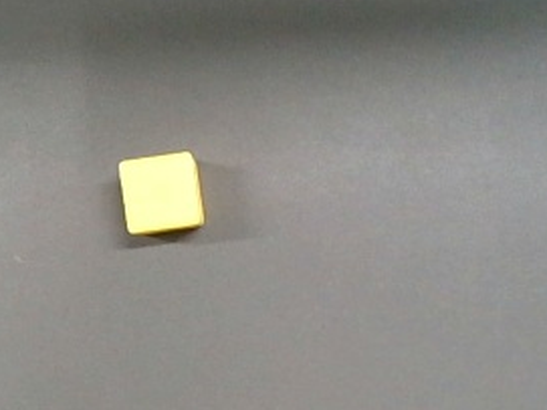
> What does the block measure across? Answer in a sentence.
It's about 2.0 inches across.
